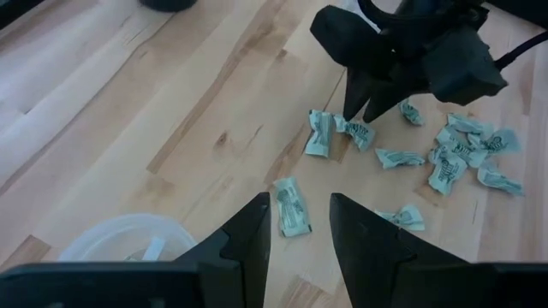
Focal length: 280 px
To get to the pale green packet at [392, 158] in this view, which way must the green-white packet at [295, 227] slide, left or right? right
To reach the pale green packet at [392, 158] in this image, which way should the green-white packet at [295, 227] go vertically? up
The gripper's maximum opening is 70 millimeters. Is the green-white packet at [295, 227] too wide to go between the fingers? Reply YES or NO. NO
